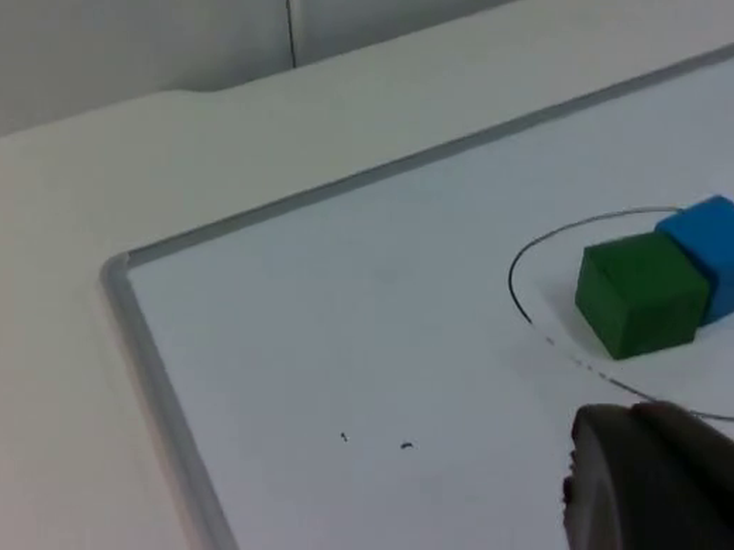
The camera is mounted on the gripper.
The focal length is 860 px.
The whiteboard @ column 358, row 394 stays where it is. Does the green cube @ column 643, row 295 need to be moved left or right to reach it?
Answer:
left
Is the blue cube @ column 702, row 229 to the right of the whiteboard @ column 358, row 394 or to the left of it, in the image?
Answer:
right
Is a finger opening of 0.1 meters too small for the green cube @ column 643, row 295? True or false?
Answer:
false
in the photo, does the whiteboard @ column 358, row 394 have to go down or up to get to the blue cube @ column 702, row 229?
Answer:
up
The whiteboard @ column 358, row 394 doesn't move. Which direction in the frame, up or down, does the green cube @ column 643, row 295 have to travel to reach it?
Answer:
down
